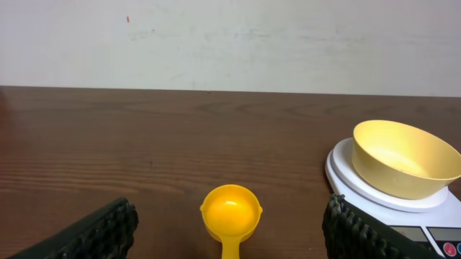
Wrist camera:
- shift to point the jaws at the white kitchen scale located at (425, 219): 8.7 inches to the right / 5.4 inches down
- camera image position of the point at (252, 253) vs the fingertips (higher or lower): lower
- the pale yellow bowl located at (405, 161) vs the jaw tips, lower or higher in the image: higher
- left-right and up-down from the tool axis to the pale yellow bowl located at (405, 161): 9.5 inches to the right / 4.3 inches down
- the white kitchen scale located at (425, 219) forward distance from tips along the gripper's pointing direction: 4.9 inches
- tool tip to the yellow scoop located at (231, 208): 7.7 inches
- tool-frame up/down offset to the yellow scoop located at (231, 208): 5.4 inches down
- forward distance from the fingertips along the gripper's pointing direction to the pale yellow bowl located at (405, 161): 7.9 inches
